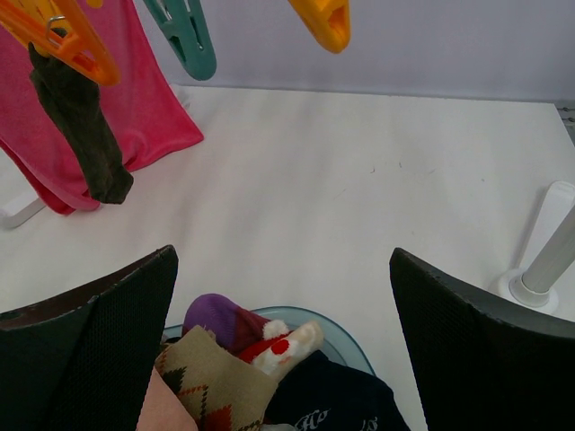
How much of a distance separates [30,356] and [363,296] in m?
0.354

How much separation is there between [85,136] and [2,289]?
30.7 centimetres

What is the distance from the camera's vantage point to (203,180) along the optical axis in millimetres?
522

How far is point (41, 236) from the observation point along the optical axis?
473 millimetres

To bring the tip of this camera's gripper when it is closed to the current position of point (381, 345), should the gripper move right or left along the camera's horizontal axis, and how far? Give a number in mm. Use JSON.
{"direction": "right", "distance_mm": 96}

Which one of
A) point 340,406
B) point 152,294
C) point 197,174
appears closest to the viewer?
point 152,294

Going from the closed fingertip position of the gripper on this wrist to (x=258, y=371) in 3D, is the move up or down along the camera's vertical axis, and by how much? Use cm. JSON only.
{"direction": "down", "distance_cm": 8.2}

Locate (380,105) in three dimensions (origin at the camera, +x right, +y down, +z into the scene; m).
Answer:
(0.160, -0.192, 0.613)

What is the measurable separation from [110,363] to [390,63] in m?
0.647

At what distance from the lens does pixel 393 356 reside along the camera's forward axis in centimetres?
34.7

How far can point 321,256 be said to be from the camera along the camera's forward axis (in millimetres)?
426

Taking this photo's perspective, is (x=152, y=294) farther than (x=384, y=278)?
No

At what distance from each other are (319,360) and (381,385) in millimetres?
49

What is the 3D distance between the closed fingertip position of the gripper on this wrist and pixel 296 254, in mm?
282

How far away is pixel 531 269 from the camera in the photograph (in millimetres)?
330

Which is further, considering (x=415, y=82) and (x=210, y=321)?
(x=415, y=82)

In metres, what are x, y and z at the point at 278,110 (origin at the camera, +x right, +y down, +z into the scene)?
(-0.018, -0.185, 0.623)

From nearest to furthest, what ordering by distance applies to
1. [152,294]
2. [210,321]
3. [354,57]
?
[152,294], [210,321], [354,57]

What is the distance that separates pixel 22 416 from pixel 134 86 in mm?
556

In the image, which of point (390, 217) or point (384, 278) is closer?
point (384, 278)

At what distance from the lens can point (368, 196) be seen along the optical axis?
0.482m

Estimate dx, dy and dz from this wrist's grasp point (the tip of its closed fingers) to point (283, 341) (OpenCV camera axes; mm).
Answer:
(-1, 78, 117)

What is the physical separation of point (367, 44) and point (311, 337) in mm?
520

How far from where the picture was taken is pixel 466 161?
514mm

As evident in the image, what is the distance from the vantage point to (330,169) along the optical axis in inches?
20.50

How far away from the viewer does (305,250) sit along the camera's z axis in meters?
0.433

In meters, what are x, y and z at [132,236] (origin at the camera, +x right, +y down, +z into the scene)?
(-0.206, 0.028, 0.462)
